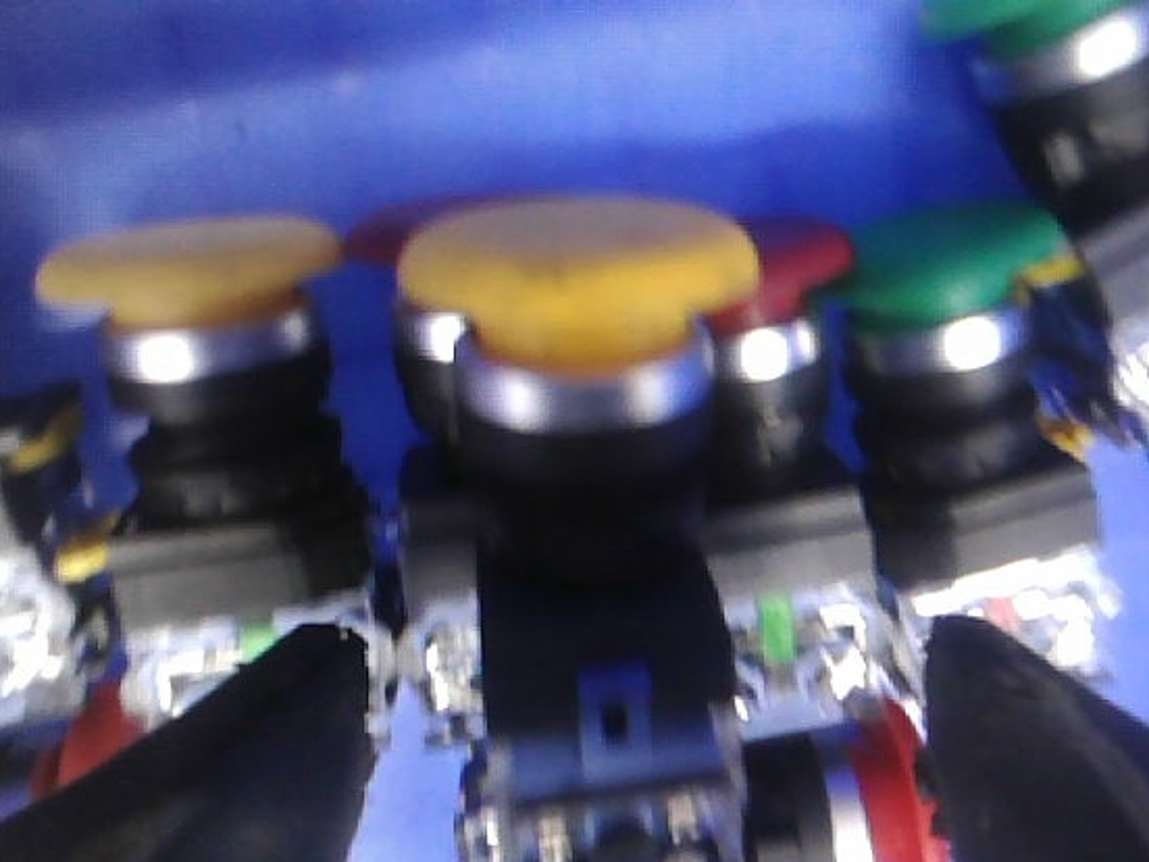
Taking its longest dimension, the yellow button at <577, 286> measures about 4.1 cm.
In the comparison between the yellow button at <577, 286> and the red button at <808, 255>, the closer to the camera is the yellow button.
